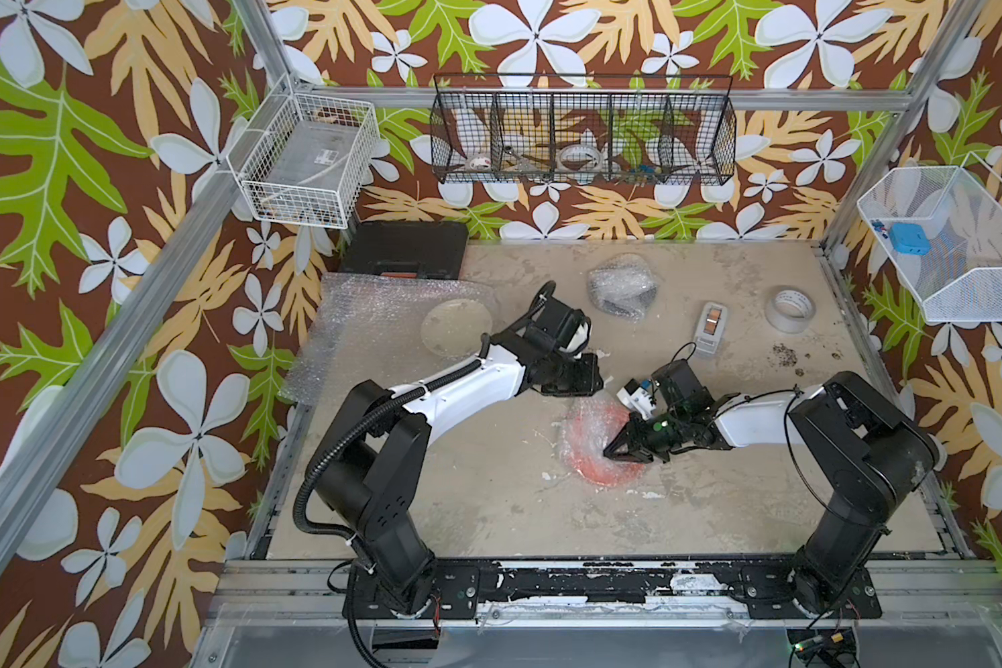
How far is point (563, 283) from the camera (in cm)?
115.2
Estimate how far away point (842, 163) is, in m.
1.089
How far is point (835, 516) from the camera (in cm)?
57.1
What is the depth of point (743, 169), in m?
1.104
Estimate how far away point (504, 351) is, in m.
0.640
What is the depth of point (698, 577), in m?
0.772
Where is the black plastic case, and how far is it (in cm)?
(419, 249), 121.0 cm
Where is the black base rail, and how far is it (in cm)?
(565, 588), 76.5 cm
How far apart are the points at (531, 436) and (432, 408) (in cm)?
44.9
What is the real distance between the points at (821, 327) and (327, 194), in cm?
101.5
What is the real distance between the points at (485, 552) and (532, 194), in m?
0.748
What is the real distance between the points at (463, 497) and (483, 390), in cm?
37.9
